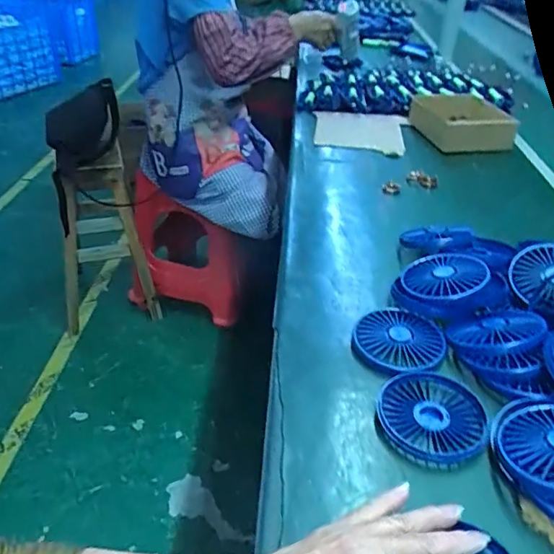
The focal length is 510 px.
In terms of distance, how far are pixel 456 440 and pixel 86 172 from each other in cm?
110.4

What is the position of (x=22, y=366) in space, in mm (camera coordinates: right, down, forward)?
(-695, 245, 1397)

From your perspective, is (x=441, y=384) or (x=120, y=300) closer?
(x=441, y=384)

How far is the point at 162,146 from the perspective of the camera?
1348 mm

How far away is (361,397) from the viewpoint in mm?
465

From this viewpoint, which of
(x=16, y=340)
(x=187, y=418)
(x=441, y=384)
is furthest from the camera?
(x=16, y=340)

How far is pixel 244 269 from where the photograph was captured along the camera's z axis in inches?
55.78

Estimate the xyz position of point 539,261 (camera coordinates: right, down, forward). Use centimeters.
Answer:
(27.9, -1.6, 54.5)

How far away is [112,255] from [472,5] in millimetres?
2082

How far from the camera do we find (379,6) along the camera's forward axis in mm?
2375

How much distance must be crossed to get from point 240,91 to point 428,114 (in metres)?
0.532

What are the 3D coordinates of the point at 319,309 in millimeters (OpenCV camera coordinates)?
(47, 36, 563)

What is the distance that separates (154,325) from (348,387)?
114.5 centimetres

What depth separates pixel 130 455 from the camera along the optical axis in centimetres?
118.8

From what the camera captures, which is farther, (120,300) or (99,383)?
(120,300)

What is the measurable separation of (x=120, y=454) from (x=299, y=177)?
2.589ft

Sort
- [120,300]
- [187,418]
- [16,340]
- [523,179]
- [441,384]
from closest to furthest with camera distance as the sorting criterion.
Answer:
1. [441,384]
2. [523,179]
3. [187,418]
4. [16,340]
5. [120,300]

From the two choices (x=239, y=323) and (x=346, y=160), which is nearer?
(x=346, y=160)

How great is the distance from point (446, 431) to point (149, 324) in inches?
48.58

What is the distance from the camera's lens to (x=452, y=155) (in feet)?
2.972

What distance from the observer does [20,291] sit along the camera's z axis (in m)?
1.603

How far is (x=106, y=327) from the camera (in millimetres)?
1517

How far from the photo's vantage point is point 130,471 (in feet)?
3.804
